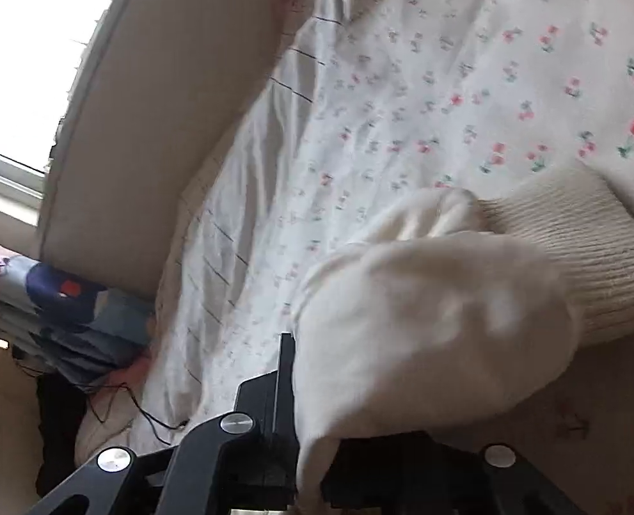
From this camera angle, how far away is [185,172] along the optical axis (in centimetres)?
79.1

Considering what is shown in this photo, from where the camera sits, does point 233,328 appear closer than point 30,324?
Yes

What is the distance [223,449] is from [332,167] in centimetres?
27.2

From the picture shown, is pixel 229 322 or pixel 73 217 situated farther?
pixel 73 217

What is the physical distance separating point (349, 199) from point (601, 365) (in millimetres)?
217

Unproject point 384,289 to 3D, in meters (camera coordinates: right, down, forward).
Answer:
(0.015, 0.007, 0.084)

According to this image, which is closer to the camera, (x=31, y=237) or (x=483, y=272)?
(x=483, y=272)

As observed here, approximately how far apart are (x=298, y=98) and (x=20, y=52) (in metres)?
0.979

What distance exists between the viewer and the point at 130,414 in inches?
30.58

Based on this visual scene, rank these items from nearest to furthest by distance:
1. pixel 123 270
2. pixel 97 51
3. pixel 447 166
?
pixel 447 166 → pixel 97 51 → pixel 123 270

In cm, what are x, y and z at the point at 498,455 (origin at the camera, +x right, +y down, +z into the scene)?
(3.7, 4.0, 6.6)

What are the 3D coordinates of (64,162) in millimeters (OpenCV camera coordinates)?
(-580, -217, 758)

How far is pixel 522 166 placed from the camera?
160 millimetres

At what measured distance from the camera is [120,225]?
83.2 centimetres

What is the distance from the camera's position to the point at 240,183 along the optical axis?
512 millimetres

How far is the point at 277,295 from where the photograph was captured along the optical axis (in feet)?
1.141

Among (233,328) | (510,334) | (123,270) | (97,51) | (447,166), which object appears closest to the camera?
(510,334)

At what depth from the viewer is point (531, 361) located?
0.249 ft

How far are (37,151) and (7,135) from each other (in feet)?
0.429

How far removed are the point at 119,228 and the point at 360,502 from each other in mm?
905

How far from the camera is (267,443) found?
0.078 m

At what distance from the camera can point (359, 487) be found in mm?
68

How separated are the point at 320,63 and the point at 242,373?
0.332m
